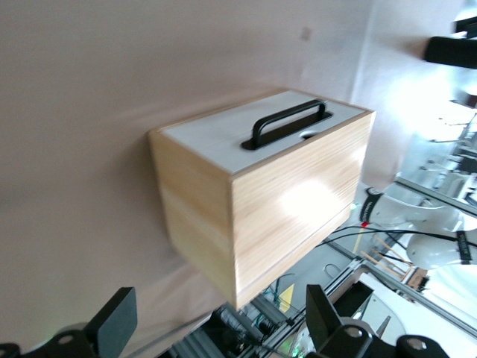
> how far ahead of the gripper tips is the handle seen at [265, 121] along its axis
The along-axis distance from the fingertips to the handle seen at [265, 121] works out to 25 cm.
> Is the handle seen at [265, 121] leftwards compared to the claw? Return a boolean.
false
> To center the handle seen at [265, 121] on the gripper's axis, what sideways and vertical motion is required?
To line the gripper up with the handle seen at [265, 121] in its own frame, it should move 4 cm right and 13 cm up.
